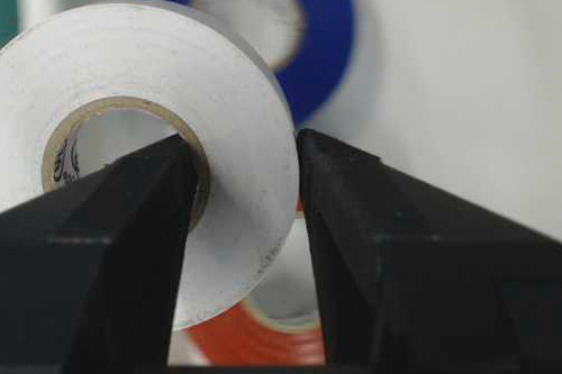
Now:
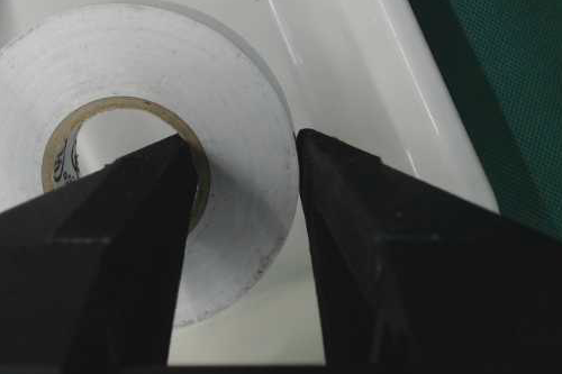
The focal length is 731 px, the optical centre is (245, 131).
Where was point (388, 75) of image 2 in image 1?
out of view
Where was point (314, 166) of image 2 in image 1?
on the gripper
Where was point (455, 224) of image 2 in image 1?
on the gripper
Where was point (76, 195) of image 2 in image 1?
on the gripper
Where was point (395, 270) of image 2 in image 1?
on the gripper
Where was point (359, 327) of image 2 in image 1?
on the gripper
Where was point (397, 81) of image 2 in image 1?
out of view
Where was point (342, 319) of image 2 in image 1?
on the gripper
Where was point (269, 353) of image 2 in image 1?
out of view
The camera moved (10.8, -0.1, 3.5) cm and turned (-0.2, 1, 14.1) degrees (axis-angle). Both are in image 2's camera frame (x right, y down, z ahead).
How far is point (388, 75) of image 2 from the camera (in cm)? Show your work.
In image 1: out of view, so can't triangulate
Depth ≈ 21.2 cm
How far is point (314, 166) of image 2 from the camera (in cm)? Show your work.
In image 1: it moves with the camera, so can't triangulate
Depth ≈ 13.3 cm
